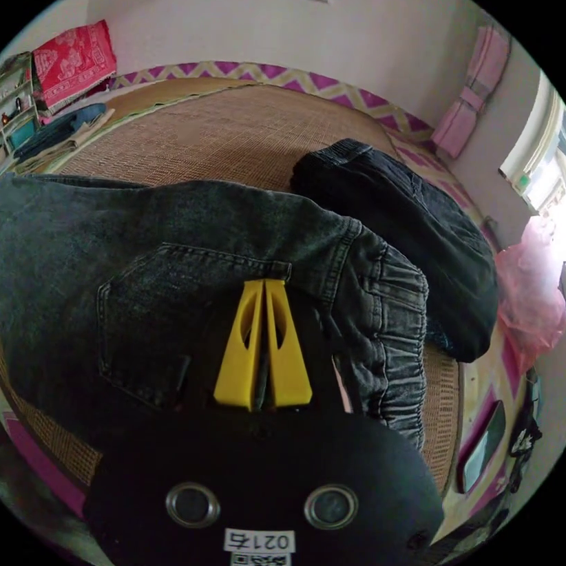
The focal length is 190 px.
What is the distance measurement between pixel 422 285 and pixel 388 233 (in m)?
0.09

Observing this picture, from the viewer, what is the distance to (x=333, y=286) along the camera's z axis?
0.672ft

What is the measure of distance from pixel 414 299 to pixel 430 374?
5.92 inches

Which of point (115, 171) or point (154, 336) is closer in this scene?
point (154, 336)

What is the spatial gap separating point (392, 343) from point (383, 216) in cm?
18.6

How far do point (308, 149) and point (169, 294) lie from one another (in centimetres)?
55.4

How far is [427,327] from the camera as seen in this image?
0.842 feet

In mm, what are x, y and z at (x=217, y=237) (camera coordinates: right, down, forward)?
(-79, -54, 222)

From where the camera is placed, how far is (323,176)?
30.9 cm

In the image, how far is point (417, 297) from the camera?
0.21 metres

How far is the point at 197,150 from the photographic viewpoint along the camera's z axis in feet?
1.26

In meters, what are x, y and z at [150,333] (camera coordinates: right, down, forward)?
(-0.137, 0.054, 0.170)

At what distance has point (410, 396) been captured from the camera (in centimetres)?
17.1

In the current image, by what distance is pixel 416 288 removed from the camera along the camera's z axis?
0.22 metres

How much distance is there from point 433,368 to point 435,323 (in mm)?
76

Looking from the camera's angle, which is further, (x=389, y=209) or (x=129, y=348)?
(x=389, y=209)

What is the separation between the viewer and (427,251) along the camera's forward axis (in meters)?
0.25

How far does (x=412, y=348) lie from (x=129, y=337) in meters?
0.32

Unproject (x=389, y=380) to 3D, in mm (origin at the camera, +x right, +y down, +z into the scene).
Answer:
(115, 103, 177)

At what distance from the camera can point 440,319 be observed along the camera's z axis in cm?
25.1
